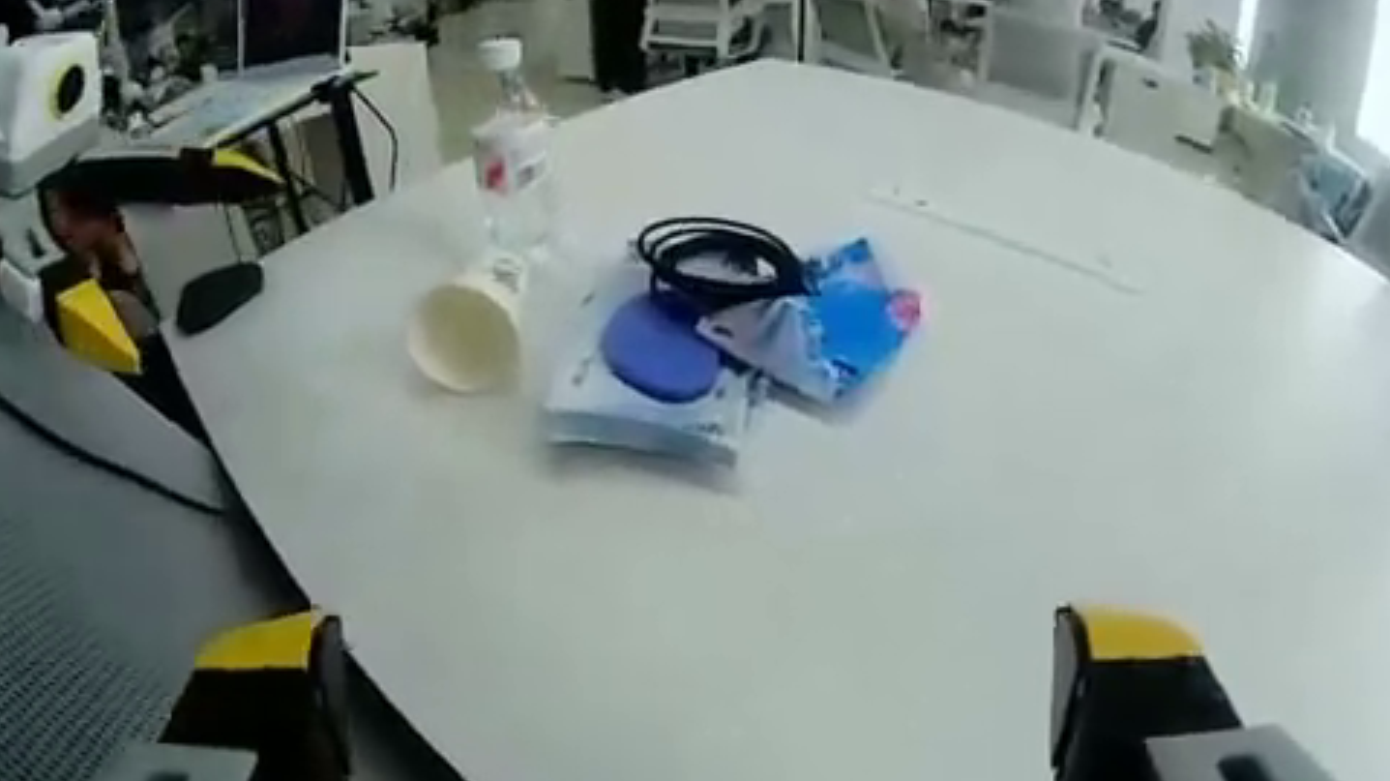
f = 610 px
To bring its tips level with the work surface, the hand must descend 0.112 m.
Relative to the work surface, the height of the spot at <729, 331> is 0.023 m.
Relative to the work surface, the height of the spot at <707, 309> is 0.023 m.
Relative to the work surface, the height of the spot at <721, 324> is 0.023 m.
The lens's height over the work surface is 0.234 m.
